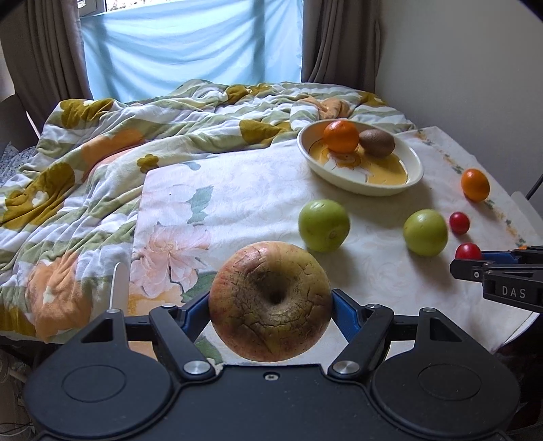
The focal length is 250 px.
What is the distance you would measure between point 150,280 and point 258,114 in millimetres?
822

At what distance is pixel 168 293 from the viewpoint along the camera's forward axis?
0.223 metres

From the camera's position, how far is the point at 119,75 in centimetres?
103.1

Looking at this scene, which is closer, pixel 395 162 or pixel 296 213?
pixel 296 213

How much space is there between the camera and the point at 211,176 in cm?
33.9

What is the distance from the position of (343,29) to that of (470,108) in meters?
0.837

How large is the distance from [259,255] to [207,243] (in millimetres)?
151

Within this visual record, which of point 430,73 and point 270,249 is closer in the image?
point 270,249

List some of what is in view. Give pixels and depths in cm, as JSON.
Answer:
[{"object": "rumpled floral blanket", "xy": [102, 163], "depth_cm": 63.7}, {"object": "cracked yellow-brown apple", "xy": [270, 300], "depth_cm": 11.7}]

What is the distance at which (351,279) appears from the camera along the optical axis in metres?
0.236

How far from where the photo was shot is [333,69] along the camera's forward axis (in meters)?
1.206

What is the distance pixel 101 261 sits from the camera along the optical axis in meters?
0.447

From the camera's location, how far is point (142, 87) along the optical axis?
3.732 feet

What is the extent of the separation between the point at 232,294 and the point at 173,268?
0.491 ft

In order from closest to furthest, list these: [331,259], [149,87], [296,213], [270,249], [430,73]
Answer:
[270,249]
[331,259]
[296,213]
[430,73]
[149,87]

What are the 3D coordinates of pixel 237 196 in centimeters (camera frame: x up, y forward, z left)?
(5.1, 31.1, 4.2)

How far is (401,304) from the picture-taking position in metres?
0.216

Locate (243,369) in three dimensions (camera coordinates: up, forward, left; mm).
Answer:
(-35, 61, 8)
